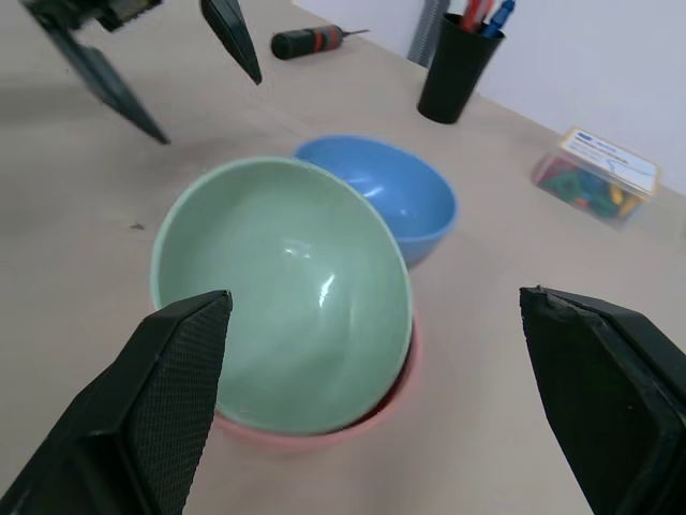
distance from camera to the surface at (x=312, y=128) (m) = 0.468
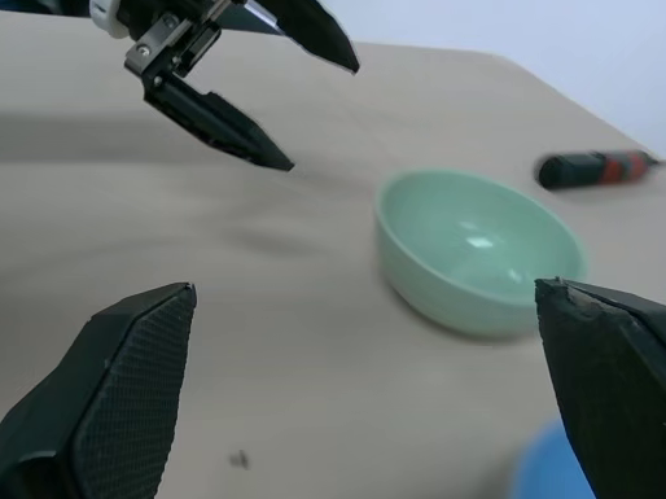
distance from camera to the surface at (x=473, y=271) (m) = 0.358
